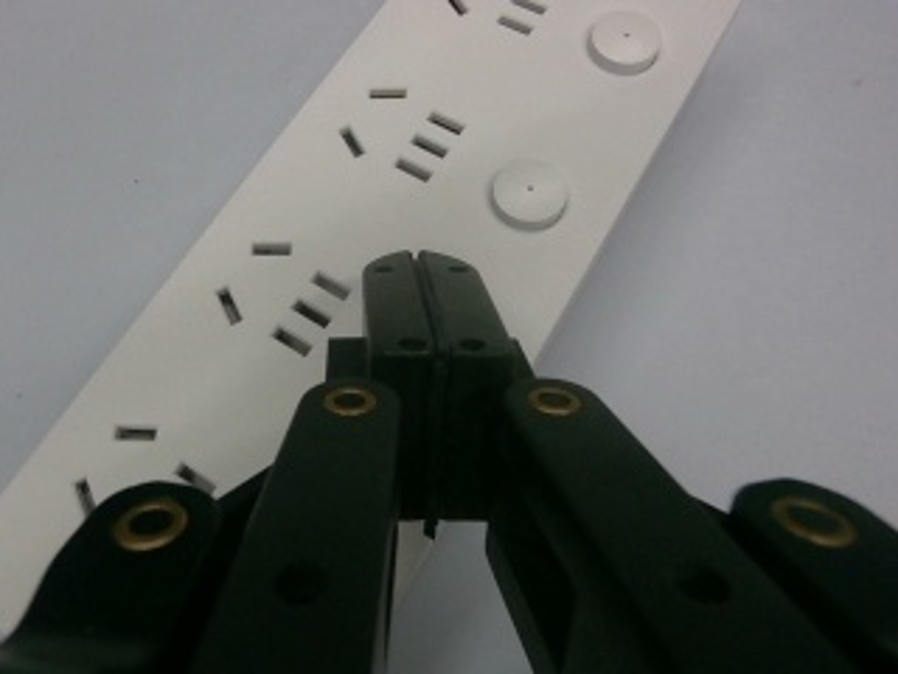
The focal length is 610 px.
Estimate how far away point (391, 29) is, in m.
0.134
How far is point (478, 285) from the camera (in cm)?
9.9
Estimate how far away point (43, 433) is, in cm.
14.2
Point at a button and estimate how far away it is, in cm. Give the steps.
Position in the image: (528, 192)
Edge pixels: (492, 195), (565, 195)
Apparent size = 565 - 492 = 73 px
True size: about 1.4 cm
Depth = focal length * true size / apparent size = 610 * 1.4 / 73 = 11.7 cm
